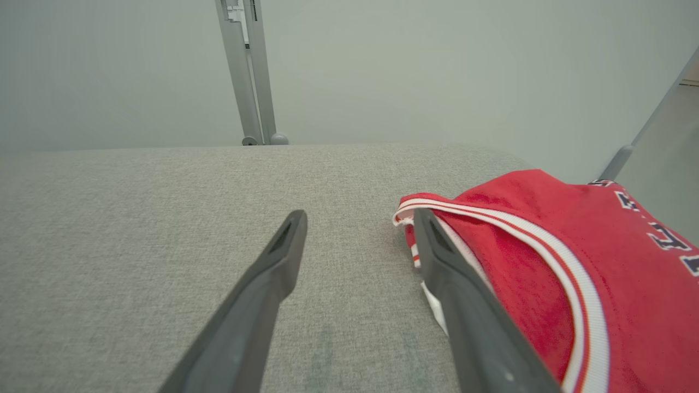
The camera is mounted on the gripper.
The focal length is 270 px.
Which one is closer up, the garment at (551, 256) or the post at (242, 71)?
the garment
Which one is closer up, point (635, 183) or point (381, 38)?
point (381, 38)
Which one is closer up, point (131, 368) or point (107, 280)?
point (131, 368)
